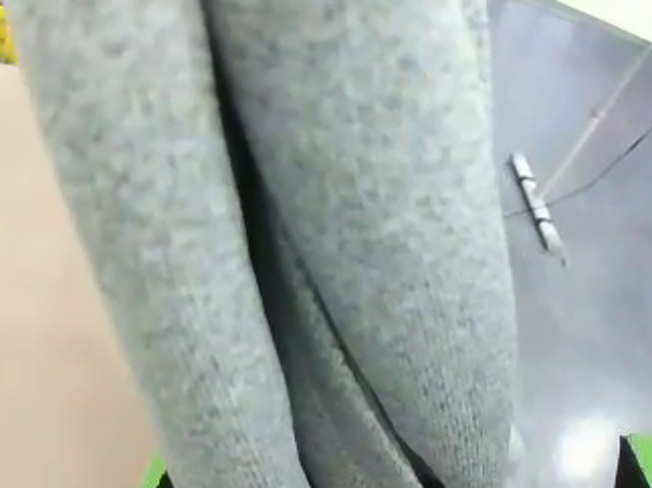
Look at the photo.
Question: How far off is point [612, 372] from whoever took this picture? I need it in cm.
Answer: 211.5 cm

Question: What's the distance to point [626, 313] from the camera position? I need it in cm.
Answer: 234.6 cm

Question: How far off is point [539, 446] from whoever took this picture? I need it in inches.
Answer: 71.9 in

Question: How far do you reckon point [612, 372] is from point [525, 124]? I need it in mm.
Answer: 1283 mm

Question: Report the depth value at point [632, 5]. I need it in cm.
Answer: 192.5 cm

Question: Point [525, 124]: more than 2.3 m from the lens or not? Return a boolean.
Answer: True

